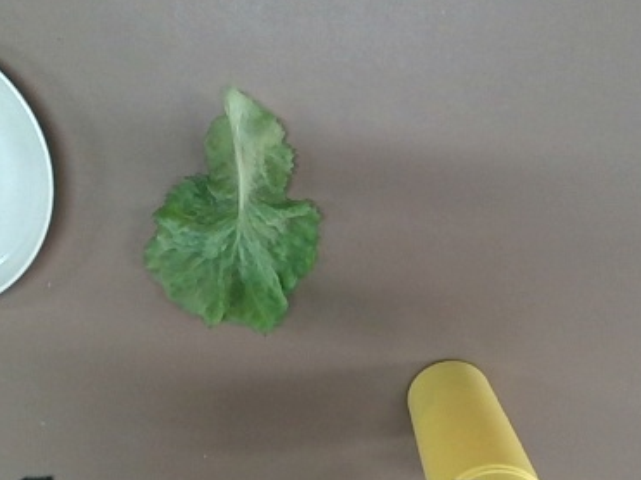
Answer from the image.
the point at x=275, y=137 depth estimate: 0.461 m
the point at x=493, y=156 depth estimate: 0.470 m
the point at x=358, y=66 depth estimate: 0.454 m
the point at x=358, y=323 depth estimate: 0.503 m
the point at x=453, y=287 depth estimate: 0.496 m
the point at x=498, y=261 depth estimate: 0.490 m
